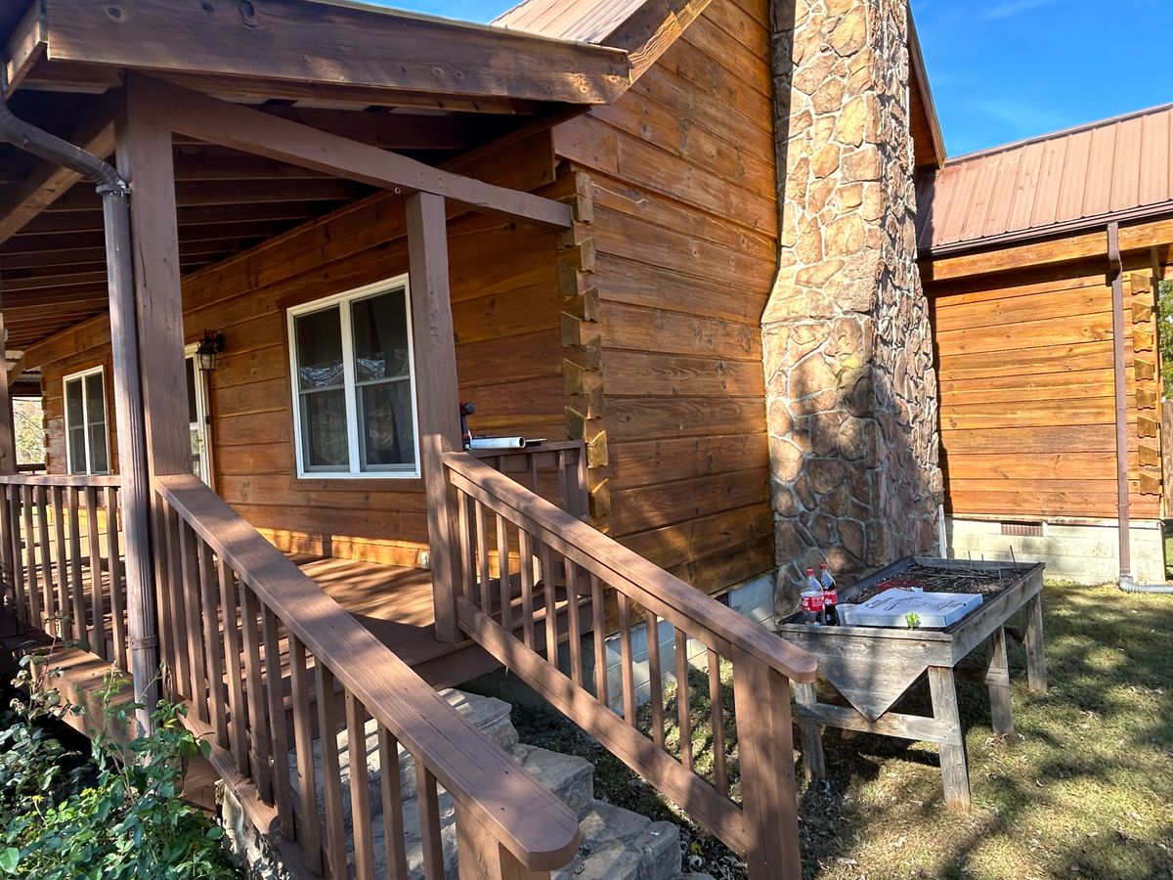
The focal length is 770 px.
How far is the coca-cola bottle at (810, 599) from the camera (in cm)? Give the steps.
Endpoints: (812, 567), (812, 624)
Real size ~ 27.6 cm
Size in the image = 624 - 567 = 57 px
Depth = focal length * real size / size in the image = 770 * 27.6 / 57 = 372.8 cm
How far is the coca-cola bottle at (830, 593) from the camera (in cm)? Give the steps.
Endpoints: (825, 561), (833, 625)
Real size ~ 31.5 cm
Size in the image = sqrt((833 - 825)**2 + (625 - 561)**2) = 64 px
Depth = focal length * real size / size in the image = 770 * 31.5 / 64 = 379.0 cm
